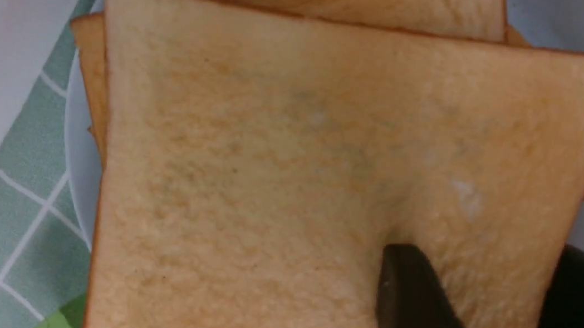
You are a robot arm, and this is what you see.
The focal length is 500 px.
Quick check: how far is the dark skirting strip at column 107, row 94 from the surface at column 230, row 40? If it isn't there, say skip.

skip

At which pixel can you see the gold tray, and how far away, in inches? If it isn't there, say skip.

skip

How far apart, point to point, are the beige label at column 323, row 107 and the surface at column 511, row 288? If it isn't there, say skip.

skip

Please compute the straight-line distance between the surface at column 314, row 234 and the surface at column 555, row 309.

2 inches

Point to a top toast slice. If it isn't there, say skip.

column 284, row 175

